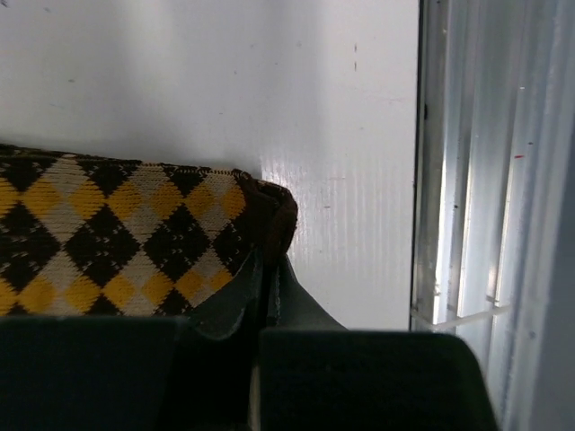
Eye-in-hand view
Q1. camera to the argyle sock at (117, 220) distance pls
A1. It's roughly 143 mm from the lens.

Q2. What's the distance from my viewpoint to the white table at (342, 134)?
A2. Approximately 169 mm.

Q3. What's the distance to the surface at (479, 175) from the camera position?
A3. The camera is 196 mm from the surface at (479, 175).

Q4. How far away does the surface at (163, 55) sit from the point where this was shot?
A4. It's 140 mm away.

